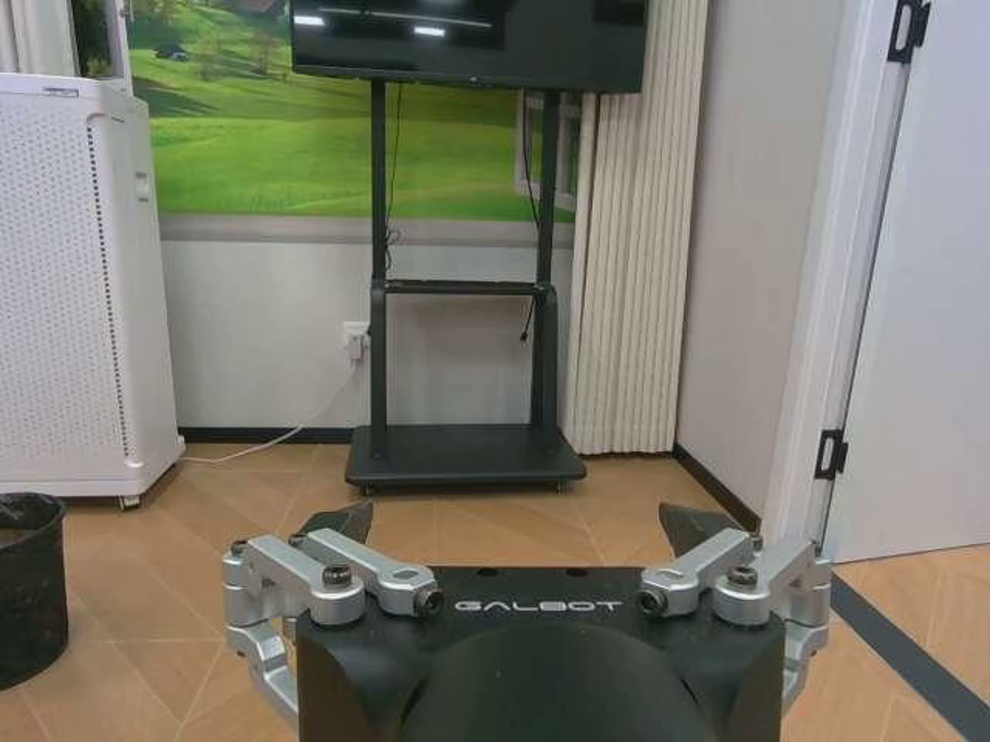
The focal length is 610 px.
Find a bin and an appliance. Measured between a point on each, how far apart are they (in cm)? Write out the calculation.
Bin: at (28, 585), depth ≈ 100.4 cm
Appliance: at (82, 285), depth ≈ 140.8 cm
Offset across the image ≈ 59.3 cm
Depth offset = 140.8 - 100.4 = 40.4 cm
Straight-line distance = √(offset across the image² + depth offset²) = √(59.3² + 40.4²) = 71.8 cm
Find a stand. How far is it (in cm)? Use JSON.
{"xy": [463, 452], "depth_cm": 186.3}
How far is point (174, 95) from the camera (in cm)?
179.1
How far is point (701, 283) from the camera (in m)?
1.888
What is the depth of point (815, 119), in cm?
134.6
